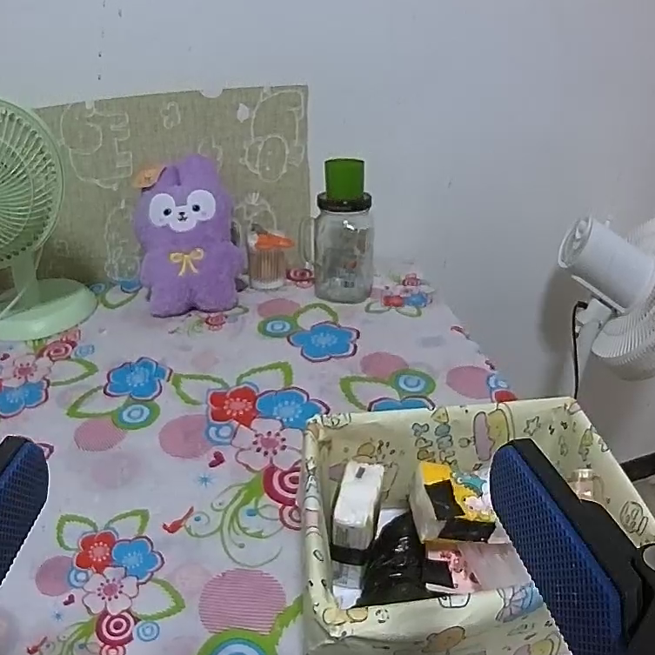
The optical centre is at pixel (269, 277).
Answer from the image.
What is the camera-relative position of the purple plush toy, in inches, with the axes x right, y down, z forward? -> (-3.9, -1.3, 27.3)
